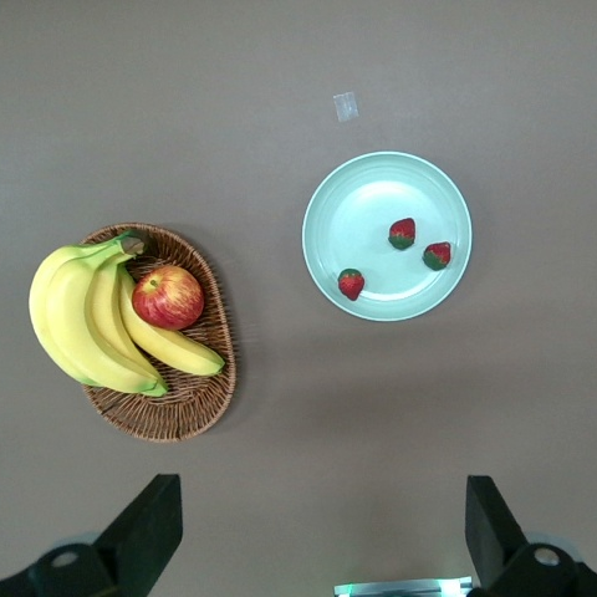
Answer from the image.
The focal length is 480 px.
Prompt: Identify which is larger in the physical world, the red-yellow apple or the mint-green plate @ (x=383, y=187).
Response: the mint-green plate

Prompt: The mint-green plate @ (x=383, y=187) stays put; if you carried the brown wicker basket @ (x=195, y=401) there, would you move it right or left across the image?
Response: right

Prompt: one word, left or right: which side of the red-yellow apple is the strawberry @ (x=403, y=230) on in the picture?
Response: right

Prompt: in the picture, is the brown wicker basket @ (x=195, y=401) down or up relative to the strawberry @ (x=403, y=230)?
Response: down

Prompt: Tell me if the mint-green plate @ (x=383, y=187) is up or down from the red-yellow apple in this photo.
Response: up

